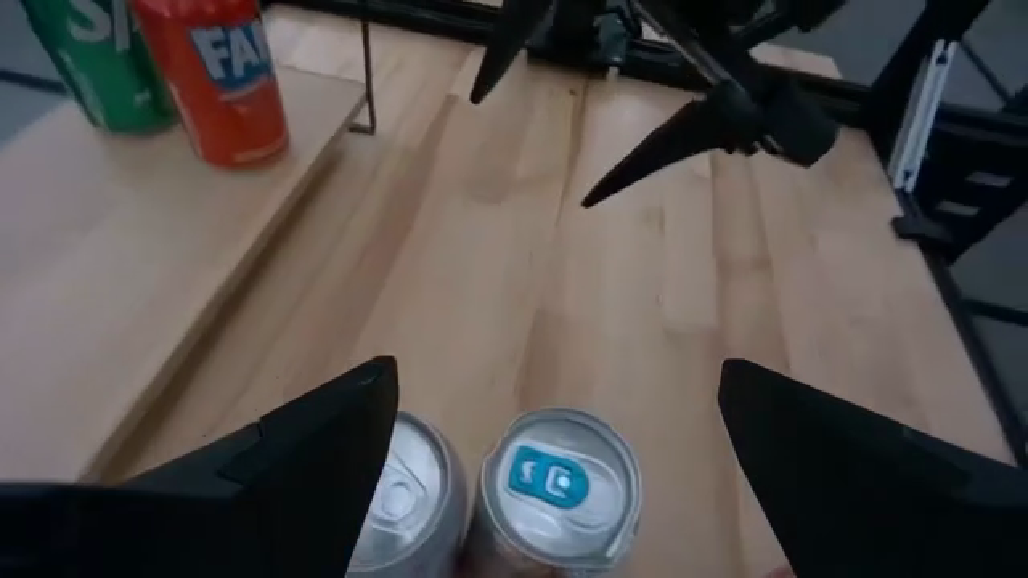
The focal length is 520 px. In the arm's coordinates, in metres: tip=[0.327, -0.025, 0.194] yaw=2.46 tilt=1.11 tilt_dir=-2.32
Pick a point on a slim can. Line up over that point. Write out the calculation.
Slim can: pixel (558, 504)
Going straight down, the gripper lands at: (520, 510)
Offset right in the image ≈ 0.012 m
Offset up in the image ≈ 0.002 m
Image right, in the arm's axes = (cos(yaw), sin(yaw)) = (cos(2.46), sin(2.46)) = (-0.777, 0.630)
Image up, in the arm's axes = (-sin(yaw), cos(yaw)) = (-0.630, -0.777)
Move = offset right × image right + offset up × image up = 0.012 × (-0.777, 0.630) + 0.002 × (-0.630, -0.777) = (-0.011, 0.006) m
New position = tip + move = (0.327, -0.025) + (-0.011, 0.006) = (0.316, -0.019) m
Length of the move = √((-0.011)² + 0.006²) = 0.013 m
Lined up already (within 0.02 m)? 0.013 < 0.02, so yes
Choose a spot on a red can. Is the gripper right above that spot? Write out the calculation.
Red can: pixel (204, 37)
Going straight down, the gripper lands at: (520, 510)
Offset right in the image ≈ -0.183 m
Offset up in the image ≈ 0.242 m
Image right, in the arm's axes = (cos(yaw), sin(yaw)) = (cos(2.46), sin(2.46)) = (-0.777, 0.630)
Image up, in the arm's axes = (-sin(yaw), cos(yaw)) = (-0.630, -0.777)
Move = offset right × image right + offset up × image up = -0.183 × (-0.777, 0.630) + 0.242 × (-0.630, -0.777) = (-0.010, -0.303) m
New position = tip + move = (0.327, -0.025) + (-0.010, -0.303) = (0.317, -0.328) m
Length of the move = √((-0.010)² + (-0.303)²) = 0.303 m
Lined up (within 0.02 m)? 0.303 ≥ 0.02, so no
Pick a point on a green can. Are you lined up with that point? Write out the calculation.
Green can: pixel (87, 29)
Going straight down, the gripper lands at: (520, 510)
Offset right in the image ≈ -0.265 m
Offset up in the image ≈ 0.266 m
Image right, in the arm's axes = (cos(yaw), sin(yaw)) = (cos(2.46), sin(2.46)) = (-0.777, 0.630)
Image up, in the arm's axes = (-sin(yaw), cos(yaw)) = (-0.630, -0.777)
Move = offset right × image right + offset up × image up = -0.265 × (-0.777, 0.630) + 0.266 × (-0.630, -0.777) = (0.038, -0.374) m
New position = tip + move = (0.327, -0.025) + (0.038, -0.374) = (0.365, -0.399) m
Length of the move = √(0.038² + (-0.374)²) = 0.376 m
Lined up (within 0.02 m)? 0.376 ≥ 0.02, so no
